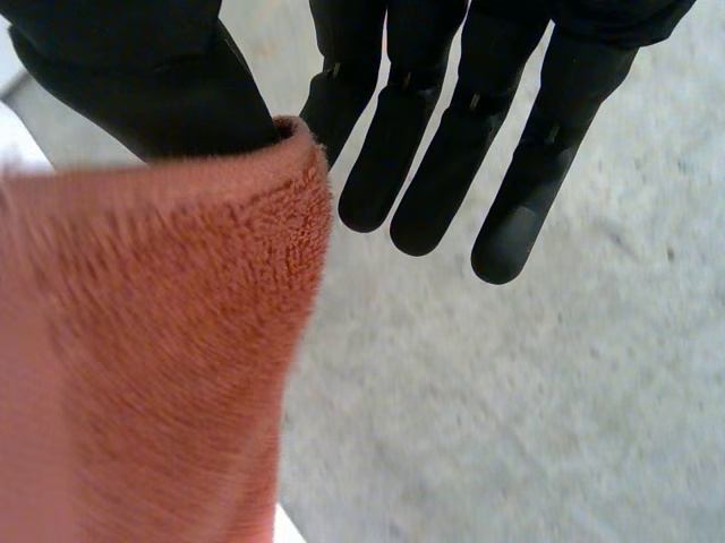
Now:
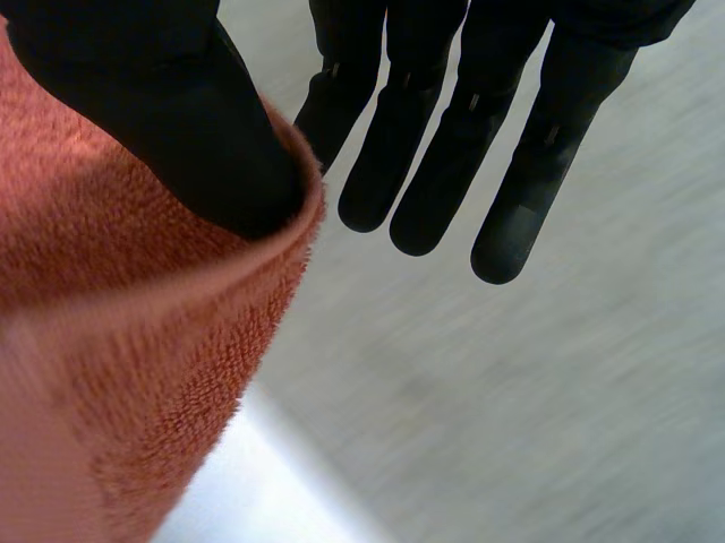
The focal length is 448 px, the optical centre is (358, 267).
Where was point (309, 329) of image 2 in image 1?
[313, 418]
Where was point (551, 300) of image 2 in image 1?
[530, 408]
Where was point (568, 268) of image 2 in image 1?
[545, 380]
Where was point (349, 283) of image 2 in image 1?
[351, 378]
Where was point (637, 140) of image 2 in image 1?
[604, 272]
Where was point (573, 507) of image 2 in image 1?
out of view
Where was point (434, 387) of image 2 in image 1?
[423, 480]
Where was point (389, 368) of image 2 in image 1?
[383, 459]
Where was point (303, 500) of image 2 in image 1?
out of view
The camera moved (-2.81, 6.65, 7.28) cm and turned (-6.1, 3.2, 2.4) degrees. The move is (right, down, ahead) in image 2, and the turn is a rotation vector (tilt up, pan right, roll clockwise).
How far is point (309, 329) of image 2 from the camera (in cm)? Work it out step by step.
Match in image 1: (313, 418)
Lens distortion: small
With the camera's turn undone = (313, 418) rotated by (6.1, -3.2, -2.4) degrees = (295, 370)
Disparity in y = 370 - 329 = 41 px
Pixels from centre = 370 - 267 = 103 px
Depth = (focal length * move down - pixels from centre * move ahead) / disparity = (448 * 6.65 - 103 * 7.28) / 41 = (2979.2 - 749.84) / 41 = 2229.36 / 41 = 54.4 cm
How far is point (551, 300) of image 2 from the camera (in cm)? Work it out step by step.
Match in image 1: (530, 408)
Lens distortion: small
With the camera's turn undone = (530, 408) rotated by (6.1, -3.2, -2.4) degrees = (502, 348)
Disparity in x = 502 - 551 = -49 px
Pixels from centre = 502 - 358 = 144 px
Depth = (focal length * move right - pixels from centre * move ahead) / disparity = (448 * (-2.81) - 144 * 7.28) / (-49) = (-1258.88 - 1048.32) / (-49) = -2307.2 / (-49) = 47.1 cm
